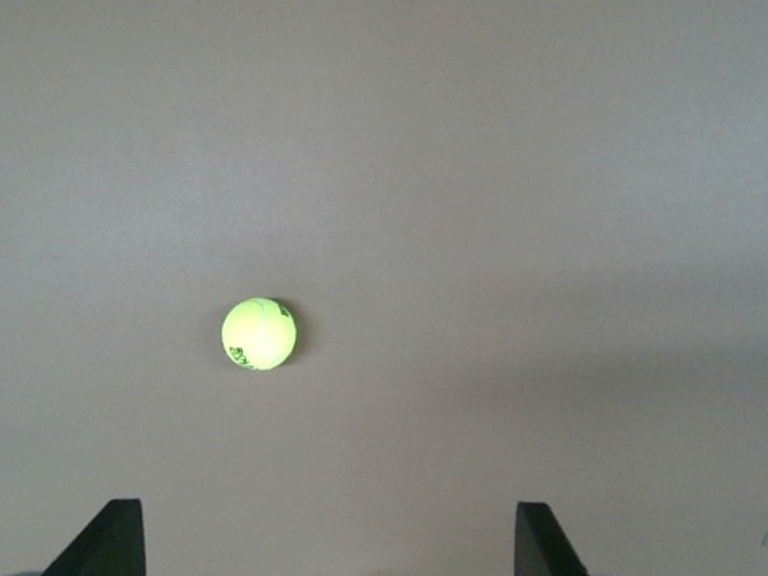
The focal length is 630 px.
Check: the tennis ball located at <260, 332> lies to the left of the end effector? Write 1 for yes and 0 for no.
1
Ignoring left-right and up-down, how far ahead of the fingers along the gripper's axis is the tennis ball located at <260, 332>? Give it in cm.
41 centimeters.
